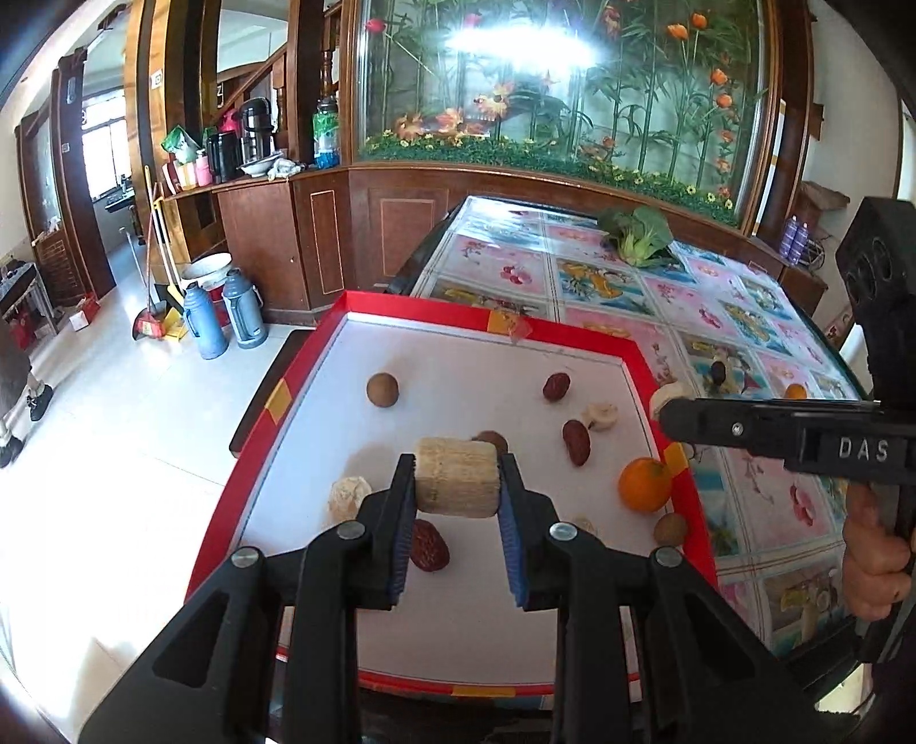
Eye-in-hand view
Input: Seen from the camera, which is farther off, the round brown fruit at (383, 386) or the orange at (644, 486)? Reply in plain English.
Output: The round brown fruit is deeper.
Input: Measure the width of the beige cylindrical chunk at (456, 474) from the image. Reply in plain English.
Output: Approximately 2.6 cm.
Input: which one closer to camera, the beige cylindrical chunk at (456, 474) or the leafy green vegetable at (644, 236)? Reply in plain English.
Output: The beige cylindrical chunk is closer.
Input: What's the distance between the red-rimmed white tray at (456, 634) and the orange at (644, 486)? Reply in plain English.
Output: It comes to 12.7 cm.
